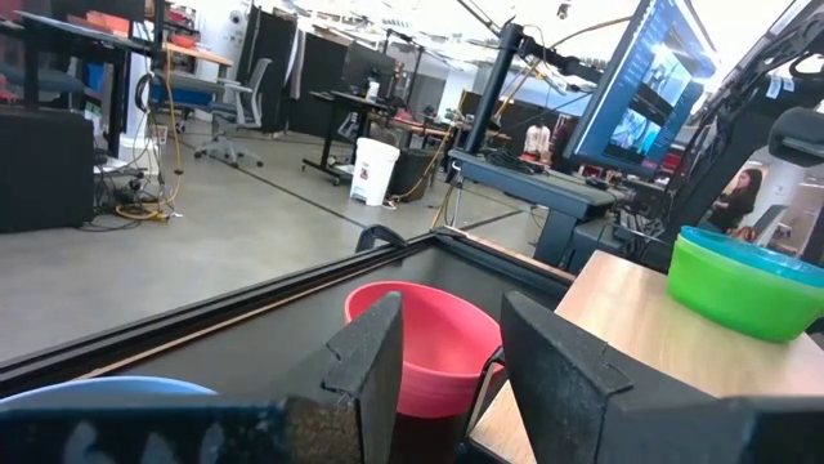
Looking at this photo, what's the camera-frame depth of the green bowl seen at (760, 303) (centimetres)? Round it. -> 33
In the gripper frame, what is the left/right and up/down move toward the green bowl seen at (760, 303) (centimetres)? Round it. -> 26 to the right / 11 down
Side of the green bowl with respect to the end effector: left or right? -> right
